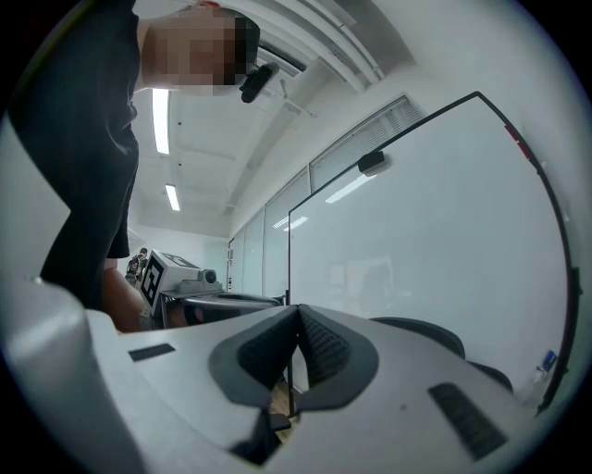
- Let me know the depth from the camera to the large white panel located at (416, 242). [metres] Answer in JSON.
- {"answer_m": 0.349}
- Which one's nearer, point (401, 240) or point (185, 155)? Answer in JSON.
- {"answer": "point (401, 240)"}
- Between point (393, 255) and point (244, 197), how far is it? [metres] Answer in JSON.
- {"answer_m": 3.607}
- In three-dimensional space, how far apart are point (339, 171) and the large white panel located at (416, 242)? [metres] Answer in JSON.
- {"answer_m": 0.927}
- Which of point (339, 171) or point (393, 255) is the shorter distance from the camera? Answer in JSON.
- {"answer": "point (393, 255)"}
